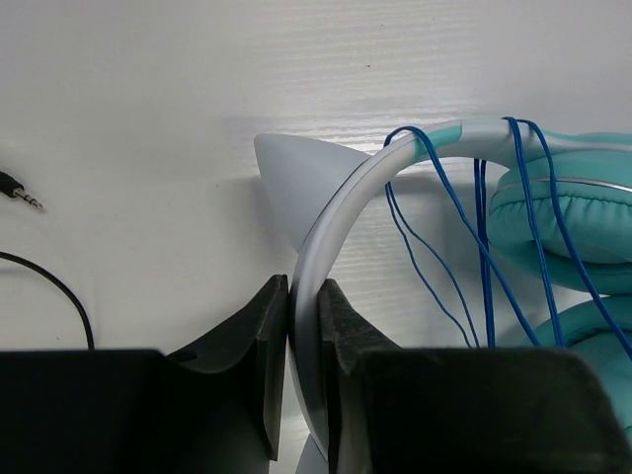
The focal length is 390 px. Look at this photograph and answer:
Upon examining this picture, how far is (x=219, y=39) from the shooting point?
201mm

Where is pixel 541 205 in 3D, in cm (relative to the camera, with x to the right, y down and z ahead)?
(8.8, -1.4, 15.2)

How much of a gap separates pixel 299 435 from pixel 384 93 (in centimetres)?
19.1

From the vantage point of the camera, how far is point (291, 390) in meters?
0.21

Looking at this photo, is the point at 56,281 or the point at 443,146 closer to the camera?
the point at 443,146

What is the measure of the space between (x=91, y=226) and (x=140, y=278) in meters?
0.04

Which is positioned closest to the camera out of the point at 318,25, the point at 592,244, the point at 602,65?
the point at 592,244

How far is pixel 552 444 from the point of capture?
2.9 cm

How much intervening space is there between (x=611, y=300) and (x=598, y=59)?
0.518ft

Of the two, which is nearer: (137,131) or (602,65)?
(137,131)

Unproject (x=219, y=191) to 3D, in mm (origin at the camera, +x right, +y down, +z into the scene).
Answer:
(-51, -27, 200)

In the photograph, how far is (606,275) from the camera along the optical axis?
0.15 m

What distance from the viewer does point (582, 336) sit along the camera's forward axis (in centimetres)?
16.3

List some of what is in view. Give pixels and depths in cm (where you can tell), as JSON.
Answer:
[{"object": "headband", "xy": [341, 206], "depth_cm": 13.8}, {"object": "slack cable", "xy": [484, 251]}]

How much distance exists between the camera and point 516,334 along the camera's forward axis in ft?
0.72

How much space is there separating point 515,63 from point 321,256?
18.1cm

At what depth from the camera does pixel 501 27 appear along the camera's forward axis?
221 millimetres

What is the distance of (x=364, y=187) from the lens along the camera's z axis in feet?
0.46
